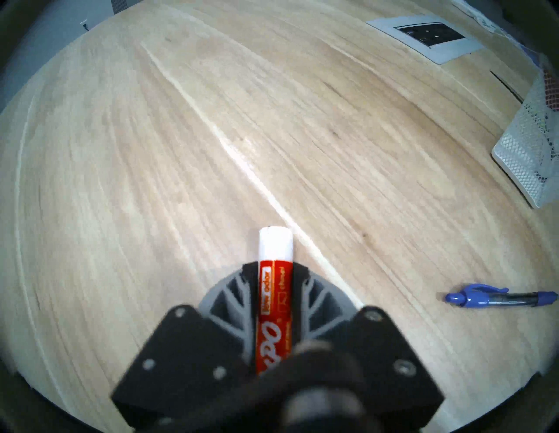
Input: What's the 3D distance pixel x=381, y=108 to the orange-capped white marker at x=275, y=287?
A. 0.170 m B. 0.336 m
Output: A
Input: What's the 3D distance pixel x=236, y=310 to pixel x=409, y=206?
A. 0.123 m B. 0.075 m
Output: A
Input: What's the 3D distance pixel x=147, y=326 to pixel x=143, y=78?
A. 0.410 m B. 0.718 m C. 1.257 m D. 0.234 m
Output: D
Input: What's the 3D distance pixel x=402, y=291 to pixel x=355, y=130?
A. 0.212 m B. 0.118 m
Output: B
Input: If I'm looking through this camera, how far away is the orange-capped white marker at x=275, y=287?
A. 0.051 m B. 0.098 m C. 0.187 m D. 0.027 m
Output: B
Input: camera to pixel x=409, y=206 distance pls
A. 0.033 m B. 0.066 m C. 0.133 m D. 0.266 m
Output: C
